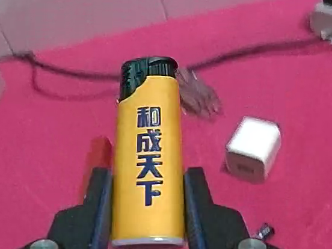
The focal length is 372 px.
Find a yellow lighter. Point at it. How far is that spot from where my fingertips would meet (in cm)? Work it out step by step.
Where the fingertips would meet: pixel (149, 183), depth ~ 12.9 cm
Yellow lighter: pixel (149, 156), depth ~ 12.1 cm
Forward = object depth - fingertip depth = 12.1 - 12.9 = -0.8 cm
Right of the fingertips ~ 0.0 cm
Down from the fingertips ~ -1.2 cm
Total distance = sqrt(forward**2 + right**2 + down**2) = sqrt((-0.8)**2 + 0.0**2 + (-1.2)**2) = 1.4 cm
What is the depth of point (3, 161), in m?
0.299
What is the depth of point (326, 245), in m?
0.176
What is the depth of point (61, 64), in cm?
40.2
